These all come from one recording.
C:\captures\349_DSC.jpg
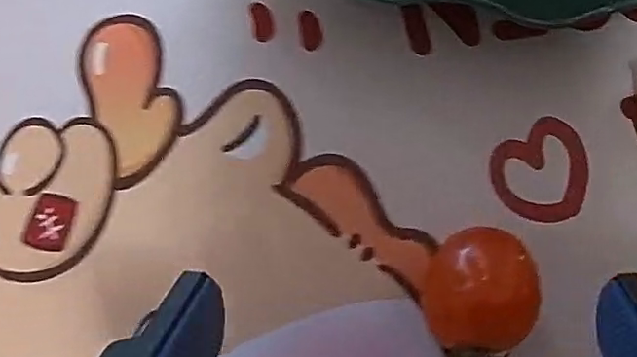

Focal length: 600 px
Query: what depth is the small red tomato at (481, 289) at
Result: 0.13 m
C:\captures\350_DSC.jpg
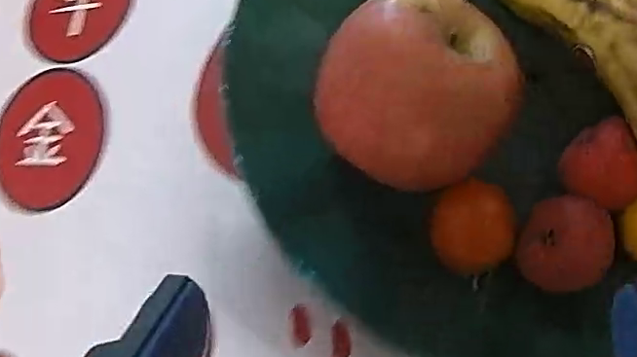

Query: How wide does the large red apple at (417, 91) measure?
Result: 0.06 m
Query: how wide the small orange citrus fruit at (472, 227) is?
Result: 0.03 m
